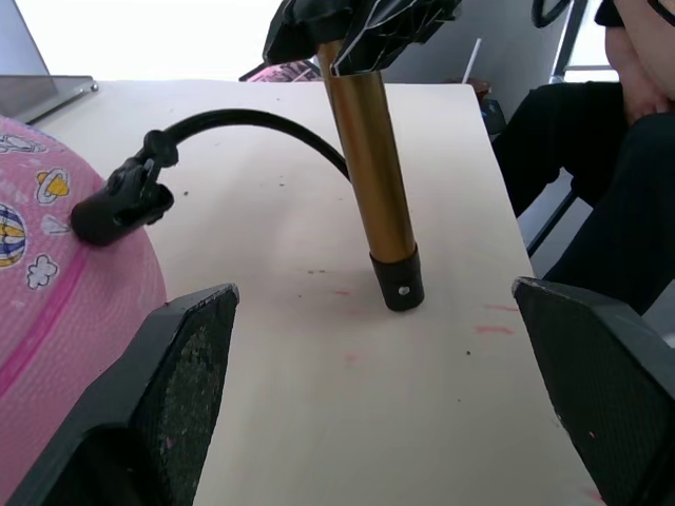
- the cylinder at column 371, row 179 camera distance: 0.22 m.
- which farther point column 382, row 138 vs point column 652, row 97: Point column 652, row 97.
- the cylinder at column 371, row 179 distance from the seated person at column 621, row 106: 0.90 m.
- the seated person at column 621, row 106 depth from viewpoint: 0.86 m.
- point column 602, row 297 depth (from camera): 0.08 m.
- point column 281, row 265 camera distance: 0.30 m.
